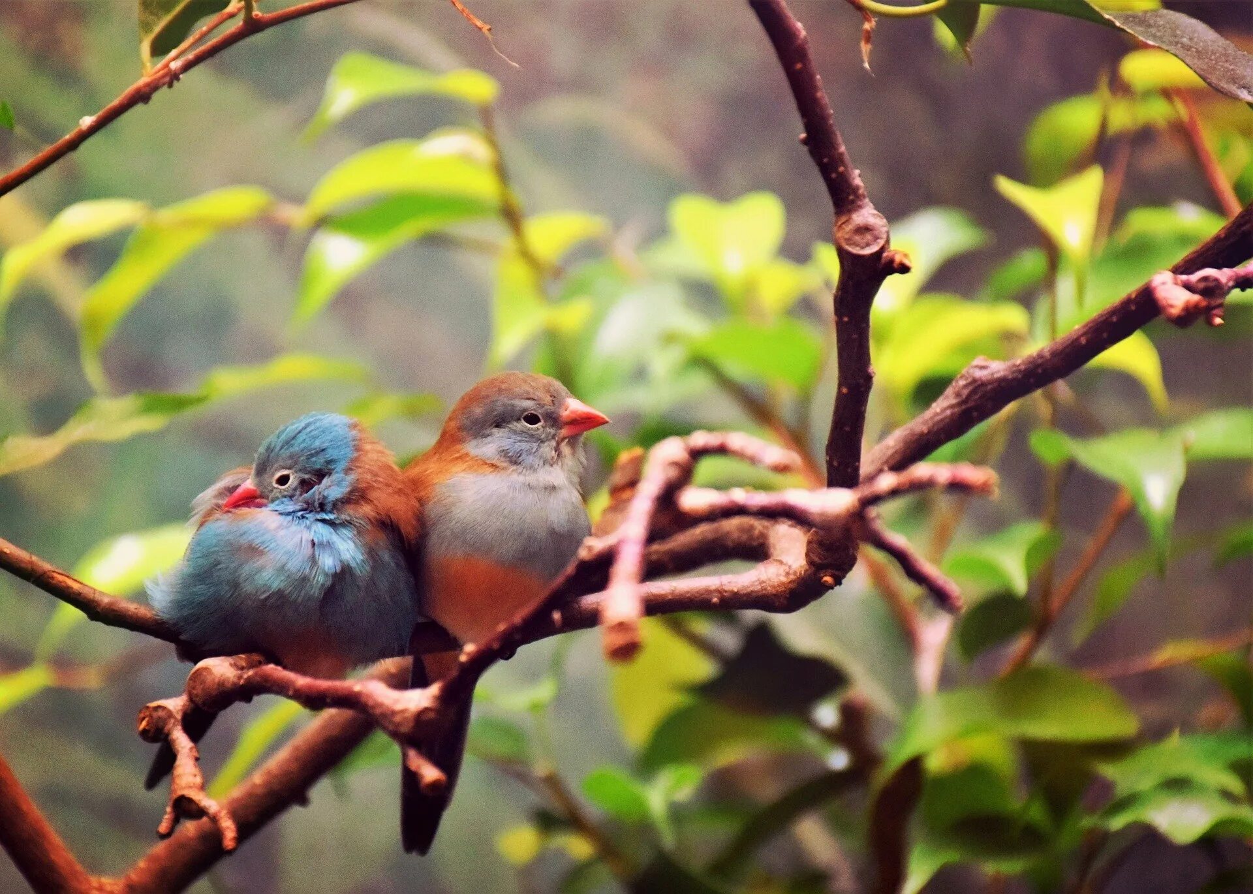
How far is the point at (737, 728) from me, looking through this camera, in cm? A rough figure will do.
49 cm from the camera.
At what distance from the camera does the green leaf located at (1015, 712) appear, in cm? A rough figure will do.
43 cm from the camera.
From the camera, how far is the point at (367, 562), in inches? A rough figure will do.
It's about 11 in away.
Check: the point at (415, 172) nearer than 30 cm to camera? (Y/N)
N.
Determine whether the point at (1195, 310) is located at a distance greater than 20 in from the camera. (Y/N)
N.
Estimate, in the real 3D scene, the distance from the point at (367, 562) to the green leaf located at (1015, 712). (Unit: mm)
Somewhere around 226 mm.
